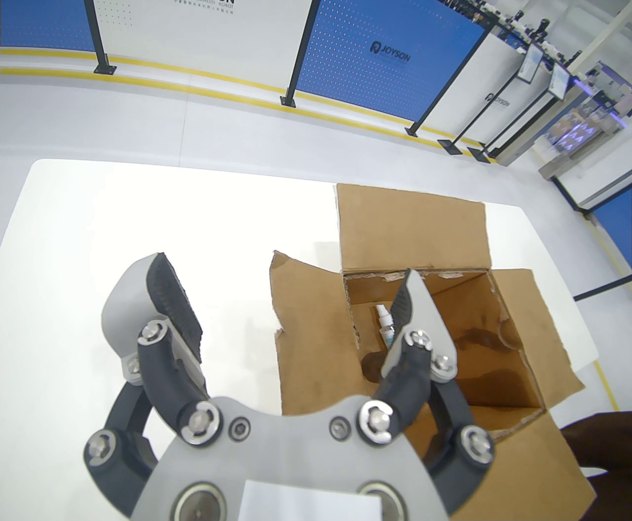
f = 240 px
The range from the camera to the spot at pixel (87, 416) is 280 mm.
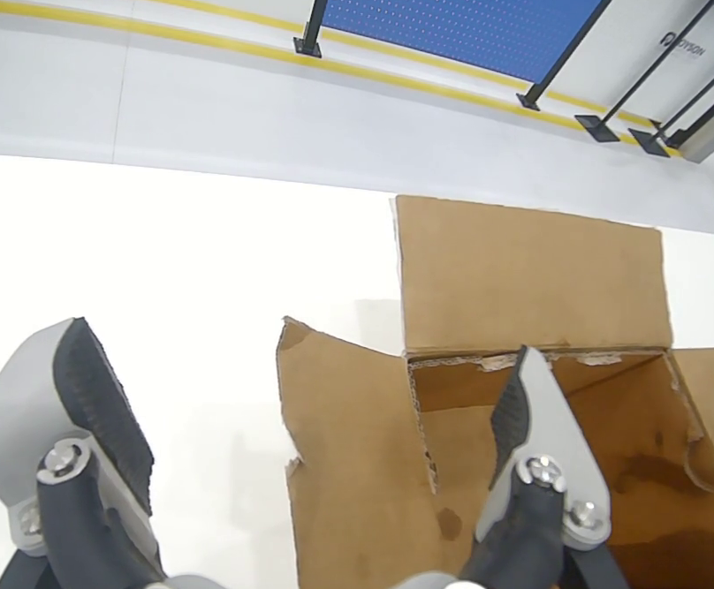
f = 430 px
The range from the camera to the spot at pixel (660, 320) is 422 mm.
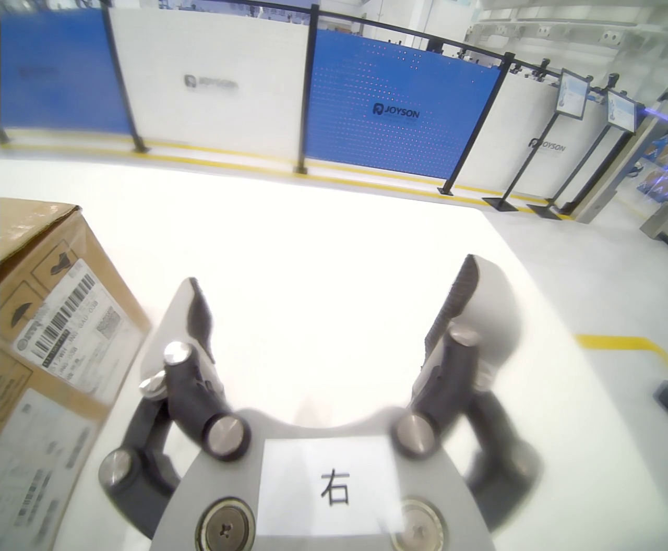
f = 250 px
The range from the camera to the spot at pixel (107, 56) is 1739 mm.
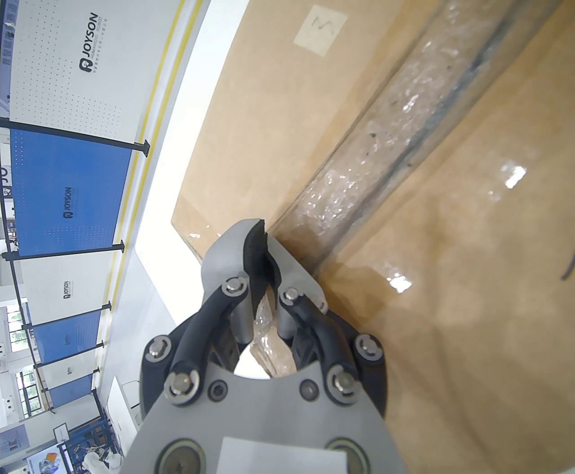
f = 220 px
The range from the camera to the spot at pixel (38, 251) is 2197 mm.
